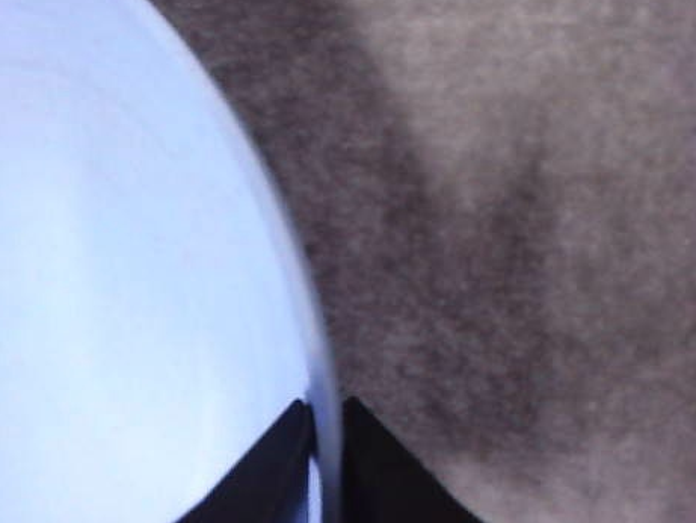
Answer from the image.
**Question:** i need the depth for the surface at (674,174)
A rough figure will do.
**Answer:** 10 cm

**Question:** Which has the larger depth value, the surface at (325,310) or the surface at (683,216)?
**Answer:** the surface at (325,310)

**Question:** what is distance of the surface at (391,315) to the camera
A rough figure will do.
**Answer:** 12 cm

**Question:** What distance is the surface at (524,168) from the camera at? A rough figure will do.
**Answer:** 11 cm

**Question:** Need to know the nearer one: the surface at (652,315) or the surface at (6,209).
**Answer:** the surface at (652,315)

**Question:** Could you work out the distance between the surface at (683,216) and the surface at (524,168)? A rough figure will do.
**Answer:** 2 cm

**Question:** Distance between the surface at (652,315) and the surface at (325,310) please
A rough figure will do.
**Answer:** 6 cm

